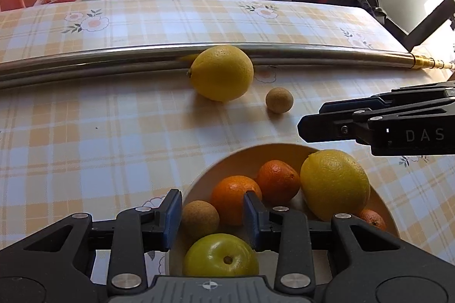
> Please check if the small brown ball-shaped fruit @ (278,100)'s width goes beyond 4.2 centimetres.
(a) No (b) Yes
(a) No
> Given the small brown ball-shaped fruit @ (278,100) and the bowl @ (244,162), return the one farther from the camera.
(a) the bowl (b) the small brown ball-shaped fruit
(b) the small brown ball-shaped fruit
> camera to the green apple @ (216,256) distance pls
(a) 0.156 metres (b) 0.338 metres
(a) 0.156 metres
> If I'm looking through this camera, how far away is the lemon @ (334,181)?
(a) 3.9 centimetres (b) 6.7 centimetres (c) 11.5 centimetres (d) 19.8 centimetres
(d) 19.8 centimetres
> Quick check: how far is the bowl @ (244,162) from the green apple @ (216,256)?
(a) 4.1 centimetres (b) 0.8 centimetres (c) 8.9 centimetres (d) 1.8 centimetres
(c) 8.9 centimetres
